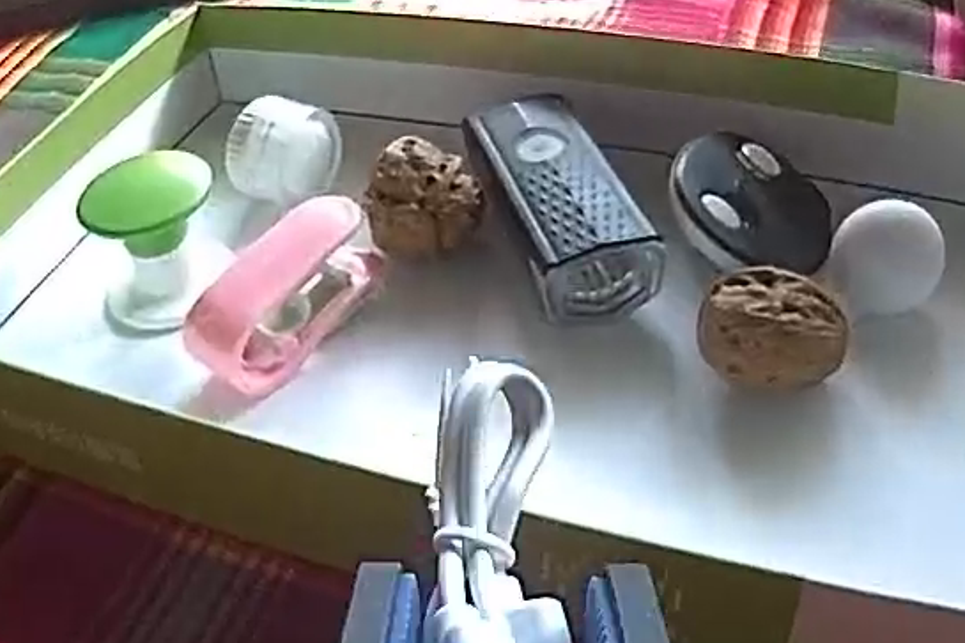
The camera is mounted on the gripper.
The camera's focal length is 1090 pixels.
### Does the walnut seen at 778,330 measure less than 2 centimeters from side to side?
No.

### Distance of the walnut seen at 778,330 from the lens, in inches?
8.1

